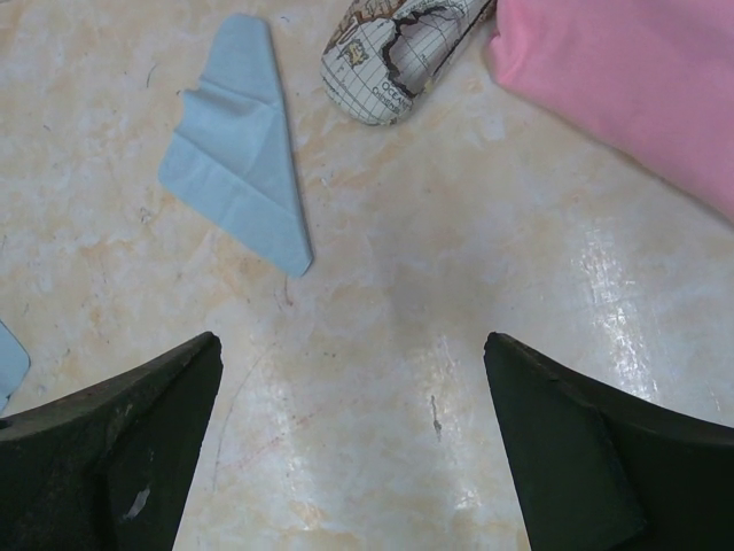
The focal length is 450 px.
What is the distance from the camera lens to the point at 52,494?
0.218ft

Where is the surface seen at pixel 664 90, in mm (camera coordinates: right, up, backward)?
(133, 85, -199)

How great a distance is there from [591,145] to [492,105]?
0.187ft

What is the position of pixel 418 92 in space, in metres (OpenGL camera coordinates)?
(0.027, 0.099, -0.238)

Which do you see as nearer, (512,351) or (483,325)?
(512,351)

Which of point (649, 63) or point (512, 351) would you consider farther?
point (649, 63)

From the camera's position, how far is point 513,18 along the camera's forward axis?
0.223m

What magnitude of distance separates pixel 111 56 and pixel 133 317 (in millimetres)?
191

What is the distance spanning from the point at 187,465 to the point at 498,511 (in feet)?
0.663

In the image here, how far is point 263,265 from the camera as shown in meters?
0.294

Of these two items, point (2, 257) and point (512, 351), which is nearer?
point (512, 351)

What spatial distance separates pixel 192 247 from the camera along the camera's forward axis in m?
0.310

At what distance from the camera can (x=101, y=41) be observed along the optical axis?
1.074ft

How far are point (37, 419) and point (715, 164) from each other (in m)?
0.257

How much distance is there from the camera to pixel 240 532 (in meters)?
0.306

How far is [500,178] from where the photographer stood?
250mm

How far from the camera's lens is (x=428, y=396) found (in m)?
0.265
